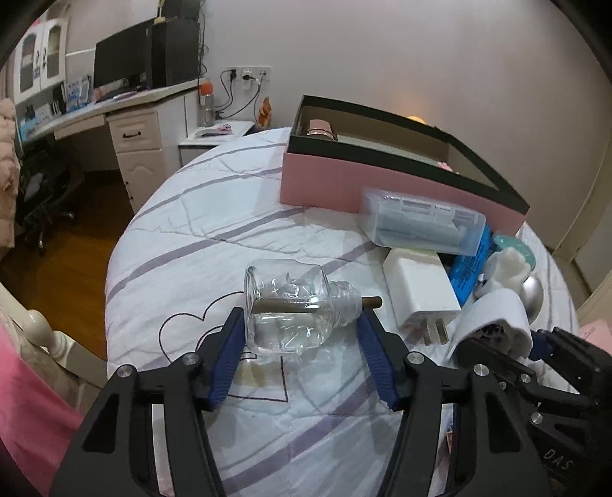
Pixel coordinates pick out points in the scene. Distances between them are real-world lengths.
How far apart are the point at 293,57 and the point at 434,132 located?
41.69 inches

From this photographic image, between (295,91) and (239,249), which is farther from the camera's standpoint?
(295,91)

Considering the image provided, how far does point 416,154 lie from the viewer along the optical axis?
1.148 ft

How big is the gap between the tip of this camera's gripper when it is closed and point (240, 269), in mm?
43

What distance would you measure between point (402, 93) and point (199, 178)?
1.351 meters

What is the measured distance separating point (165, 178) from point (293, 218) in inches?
40.33

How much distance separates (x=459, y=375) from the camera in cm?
6.3

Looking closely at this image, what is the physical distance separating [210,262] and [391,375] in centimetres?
11.6

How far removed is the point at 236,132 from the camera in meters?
1.064

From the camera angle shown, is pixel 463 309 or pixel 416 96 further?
pixel 416 96

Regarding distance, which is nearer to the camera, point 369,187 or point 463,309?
point 463,309

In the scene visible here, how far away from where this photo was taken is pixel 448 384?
0.198 ft

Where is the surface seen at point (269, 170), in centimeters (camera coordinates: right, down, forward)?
(-3.2, -8.3, 22.9)

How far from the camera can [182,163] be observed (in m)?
1.023

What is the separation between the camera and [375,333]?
9.1cm

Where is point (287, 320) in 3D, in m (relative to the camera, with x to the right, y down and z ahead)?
(-0.006, 0.032, 0.105)

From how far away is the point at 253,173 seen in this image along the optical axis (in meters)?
0.222

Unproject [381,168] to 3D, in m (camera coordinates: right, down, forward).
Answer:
(0.062, -0.064, 0.167)

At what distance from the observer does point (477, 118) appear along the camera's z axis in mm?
1020

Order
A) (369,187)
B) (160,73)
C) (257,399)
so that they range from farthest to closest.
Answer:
(160,73)
(369,187)
(257,399)

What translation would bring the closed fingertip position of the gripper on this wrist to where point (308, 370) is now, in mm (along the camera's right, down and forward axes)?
(4, 21, -30)

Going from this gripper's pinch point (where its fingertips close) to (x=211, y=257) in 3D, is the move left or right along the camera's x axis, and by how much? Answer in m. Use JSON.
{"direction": "left", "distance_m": 0.055}

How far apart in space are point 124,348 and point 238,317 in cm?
6.9

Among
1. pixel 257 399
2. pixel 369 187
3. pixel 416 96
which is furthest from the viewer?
pixel 416 96

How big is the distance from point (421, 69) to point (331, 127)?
1.289 m

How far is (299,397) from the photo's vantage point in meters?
0.091

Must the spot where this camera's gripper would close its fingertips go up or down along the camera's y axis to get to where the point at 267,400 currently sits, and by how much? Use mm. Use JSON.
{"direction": "down", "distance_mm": 31}
